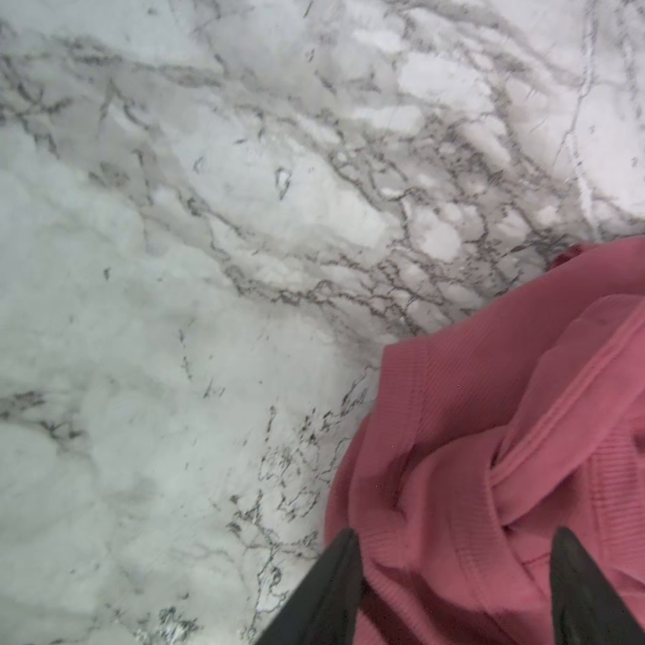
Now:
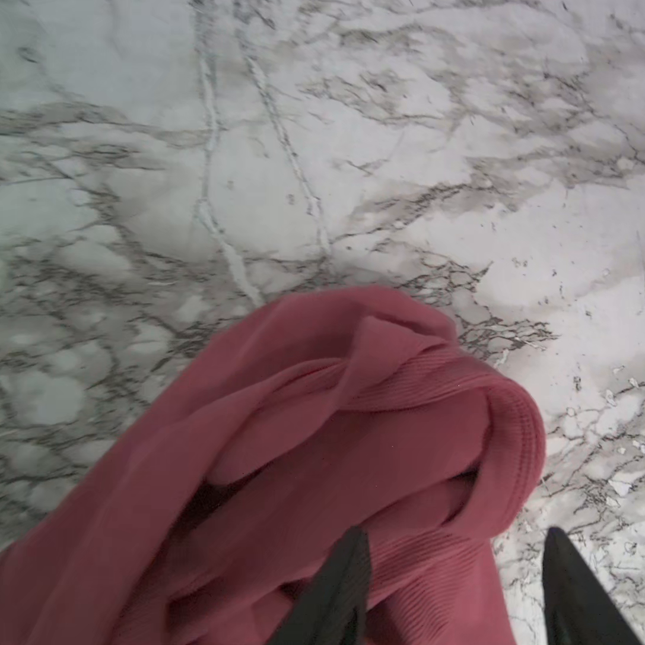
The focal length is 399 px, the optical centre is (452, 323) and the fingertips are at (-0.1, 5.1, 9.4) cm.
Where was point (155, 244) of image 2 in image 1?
[530, 151]
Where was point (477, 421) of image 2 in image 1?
out of view
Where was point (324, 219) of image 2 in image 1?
out of view
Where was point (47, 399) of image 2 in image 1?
[434, 236]
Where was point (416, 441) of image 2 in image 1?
out of view
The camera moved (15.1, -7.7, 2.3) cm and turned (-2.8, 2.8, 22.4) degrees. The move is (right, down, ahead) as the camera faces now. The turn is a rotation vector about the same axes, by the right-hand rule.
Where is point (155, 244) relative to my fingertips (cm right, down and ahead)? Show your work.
In image 1: (530, 151)
Lens distortion: small
Corrected for the turn = (530, 151) rotated by (2.8, -2.8, -22.4) degrees = (436, 115)
Parallax in x = 436 − 155 = 281 px
Pixels from centre = 436 − 452 = -16 px
Depth = (focal length × move right − pixels from centre × move ahead) / parallax = (399 × 15.1 − (-16) × 2.3) / 281 = (6024.9 − (-36.8)) / 281 = 6061.7 / 281 = 21.6 cm
Right of the camera ≈ -16.2 cm
Down from the camera ≈ -4.0 cm
Offset = (right, down, depth) − fingertips = (-16.2, -4.0, 21.6) − (-0.1, 5.1, 9.4) = (-16.1, -9.1, 12.2) cm
Between the fingers? no
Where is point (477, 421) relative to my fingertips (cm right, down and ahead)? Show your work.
In image 1: out of view, so can't triangulate
Estimated depth ≈ 15.8 cm
Right of the camera ≈ 1.0 cm
Down from the camera ≈ 3.6 cm
Offset = (right, down, depth) − fingertips = (1.0, 3.6, 15.8) − (-0.1, 5.1, 9.4) = (1.1, -1.5, 6.4) cm
Between the fingers? no
